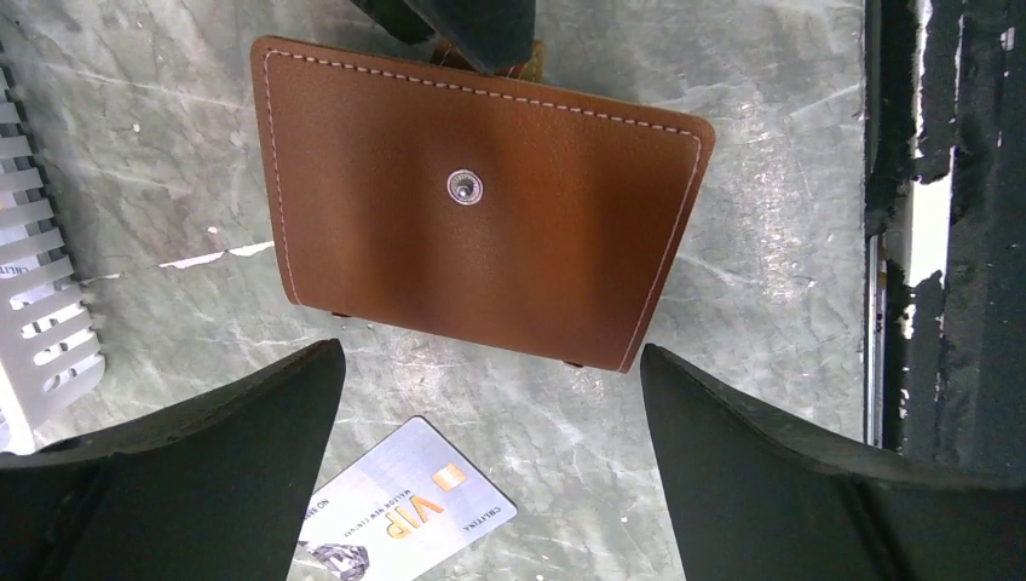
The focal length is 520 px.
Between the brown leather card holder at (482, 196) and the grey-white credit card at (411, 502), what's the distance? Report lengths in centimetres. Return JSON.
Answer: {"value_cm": 13.0}
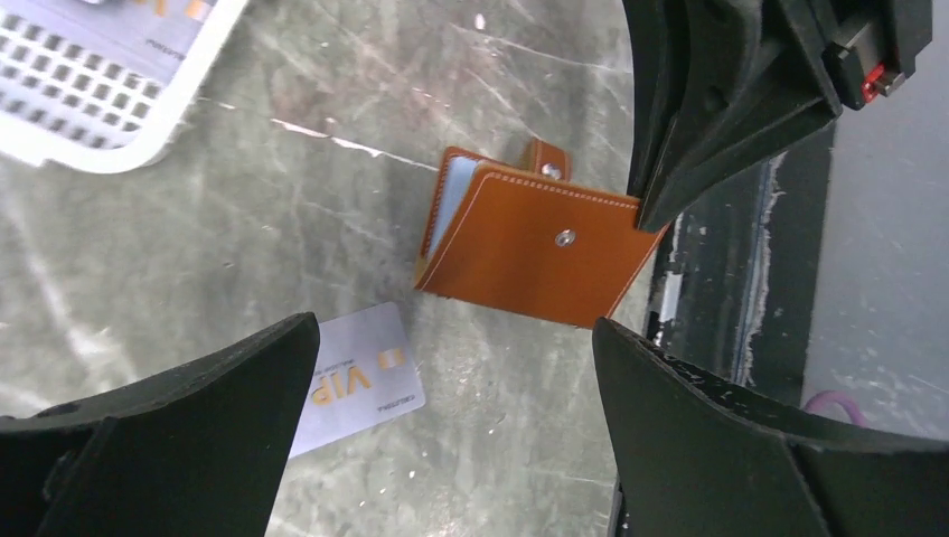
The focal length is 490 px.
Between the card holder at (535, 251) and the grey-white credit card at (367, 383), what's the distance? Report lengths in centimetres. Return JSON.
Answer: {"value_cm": 10.1}
